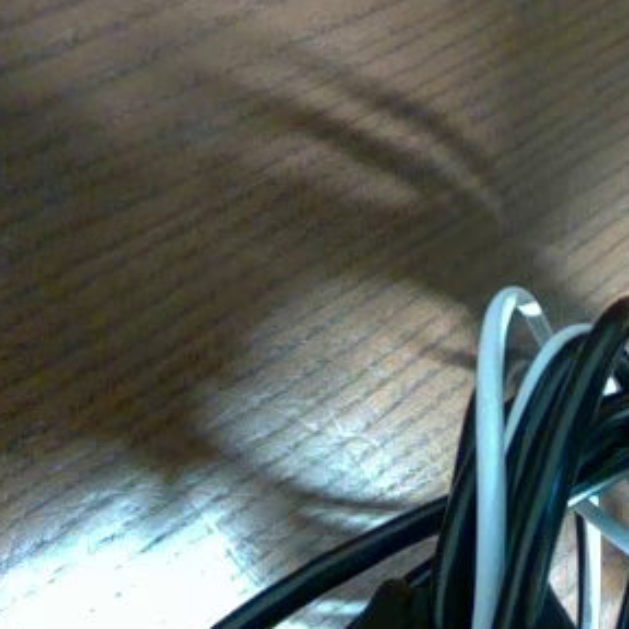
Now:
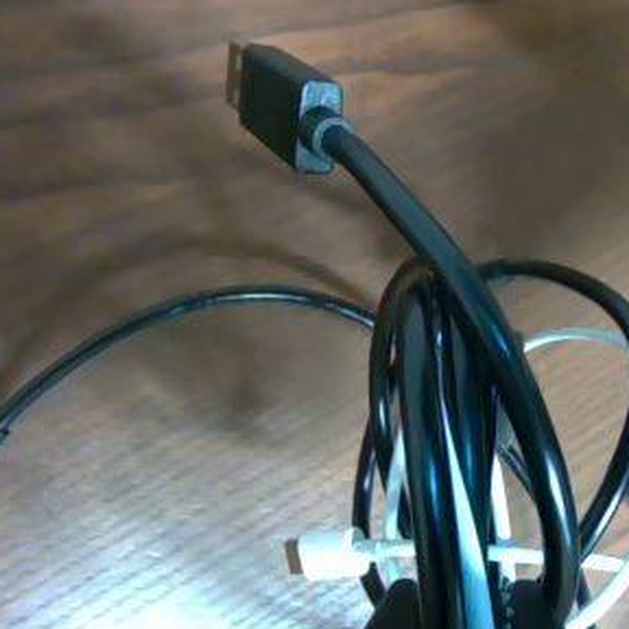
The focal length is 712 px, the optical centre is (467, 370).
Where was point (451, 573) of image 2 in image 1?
moved
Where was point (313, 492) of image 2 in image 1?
[293, 453]
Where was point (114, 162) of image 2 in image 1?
out of view
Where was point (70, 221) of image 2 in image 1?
out of view
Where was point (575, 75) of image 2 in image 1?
out of view
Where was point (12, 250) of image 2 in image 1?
out of view
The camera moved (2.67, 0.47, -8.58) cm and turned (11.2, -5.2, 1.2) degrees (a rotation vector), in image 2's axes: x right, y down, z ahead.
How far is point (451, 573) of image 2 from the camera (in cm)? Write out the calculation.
Match in image 1: it moved, so can't triangulate
Depth ~ 7.8 cm
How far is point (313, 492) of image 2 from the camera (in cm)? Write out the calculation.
Match in image 1: (293, 453)
Lens distortion: small
Without the rotation = (293, 453) rotated by (-11.2, 5.2, -1.2) degrees = (358, 600)
Parallax in y = 600 - 492 = 108 px
Pixels from centre = 600 - 370 = 230 px
Depth = (focal length * move down - pixels from centre * move ahead) / parallax = (712 * 0.47 - 230 * (-8.58)) / 108 = (334.64 - (-1973.4)) / 108 = 2308.04 / 108 = 21.4 cm
